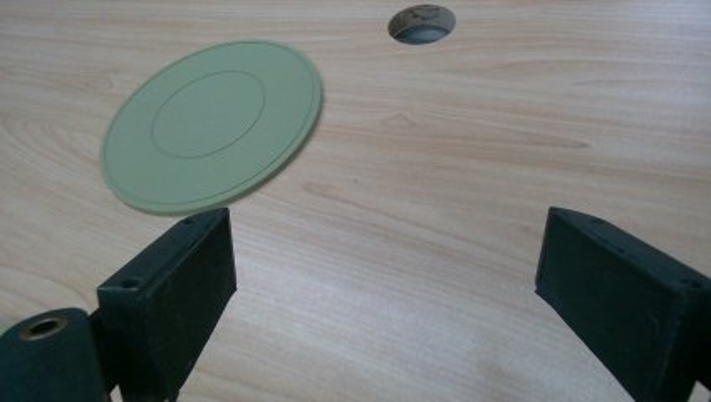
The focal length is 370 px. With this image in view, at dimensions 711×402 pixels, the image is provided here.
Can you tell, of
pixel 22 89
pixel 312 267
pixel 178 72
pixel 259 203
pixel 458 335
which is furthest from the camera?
pixel 22 89

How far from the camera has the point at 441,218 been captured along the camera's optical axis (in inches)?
7.23

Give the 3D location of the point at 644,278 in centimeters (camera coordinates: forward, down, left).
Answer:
(6.6, 1.4, -5.3)

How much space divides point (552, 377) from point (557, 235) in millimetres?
83

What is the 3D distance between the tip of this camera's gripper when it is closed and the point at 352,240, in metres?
0.075

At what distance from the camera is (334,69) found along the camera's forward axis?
10.25 inches

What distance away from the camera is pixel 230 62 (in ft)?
0.936

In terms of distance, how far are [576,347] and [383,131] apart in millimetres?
146

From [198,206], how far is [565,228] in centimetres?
19.2

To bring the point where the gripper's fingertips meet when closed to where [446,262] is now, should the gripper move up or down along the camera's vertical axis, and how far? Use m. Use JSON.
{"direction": "down", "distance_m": 0.020}

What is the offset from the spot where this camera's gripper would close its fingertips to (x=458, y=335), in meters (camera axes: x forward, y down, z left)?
(0.041, 0.048, -0.035)

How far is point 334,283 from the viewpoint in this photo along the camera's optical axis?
17.5 cm

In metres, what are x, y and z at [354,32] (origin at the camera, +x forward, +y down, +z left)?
(0.280, -0.131, -0.001)

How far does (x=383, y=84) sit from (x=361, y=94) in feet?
0.053

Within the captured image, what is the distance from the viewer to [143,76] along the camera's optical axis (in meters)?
0.300

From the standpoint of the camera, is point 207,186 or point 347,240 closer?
point 347,240

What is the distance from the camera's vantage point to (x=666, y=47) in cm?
21.6

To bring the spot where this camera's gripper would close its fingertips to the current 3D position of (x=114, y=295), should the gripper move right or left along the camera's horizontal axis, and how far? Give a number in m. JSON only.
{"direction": "left", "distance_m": 0.049}

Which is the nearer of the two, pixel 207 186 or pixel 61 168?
pixel 207 186

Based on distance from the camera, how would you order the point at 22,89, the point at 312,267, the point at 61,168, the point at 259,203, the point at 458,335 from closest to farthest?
the point at 458,335
the point at 312,267
the point at 259,203
the point at 61,168
the point at 22,89

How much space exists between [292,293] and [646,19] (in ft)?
0.908

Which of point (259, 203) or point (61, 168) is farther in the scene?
point (61, 168)

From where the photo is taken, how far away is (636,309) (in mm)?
69

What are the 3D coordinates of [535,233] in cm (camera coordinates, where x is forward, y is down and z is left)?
(17.1, 1.5, -8.6)

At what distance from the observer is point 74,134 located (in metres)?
0.273

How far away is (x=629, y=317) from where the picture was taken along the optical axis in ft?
0.231

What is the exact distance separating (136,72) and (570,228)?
1.114ft
